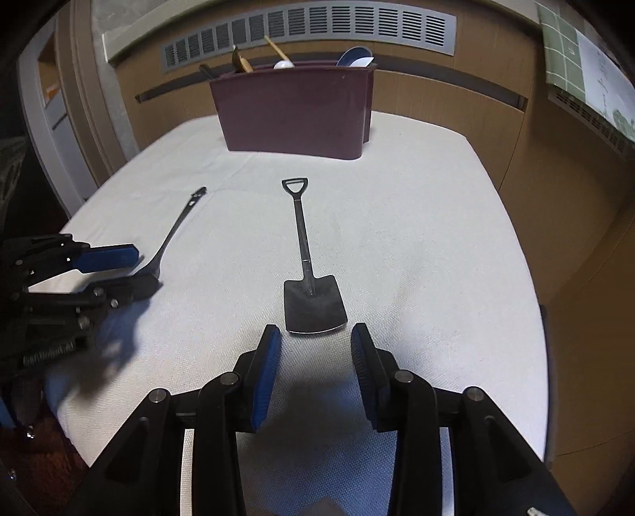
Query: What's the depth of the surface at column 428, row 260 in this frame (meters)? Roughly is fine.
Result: Somewhere near 0.16 meters.
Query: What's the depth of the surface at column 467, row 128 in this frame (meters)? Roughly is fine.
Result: Somewhere near 0.32 meters.
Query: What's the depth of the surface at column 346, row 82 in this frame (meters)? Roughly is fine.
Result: Somewhere near 0.18 meters.
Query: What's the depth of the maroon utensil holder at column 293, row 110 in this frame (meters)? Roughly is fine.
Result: Somewhere near 0.22 meters.
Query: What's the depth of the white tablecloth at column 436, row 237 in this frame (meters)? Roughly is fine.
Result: Somewhere near 0.17 meters.
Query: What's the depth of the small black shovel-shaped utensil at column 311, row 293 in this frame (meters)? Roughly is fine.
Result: Somewhere near 0.14 meters.
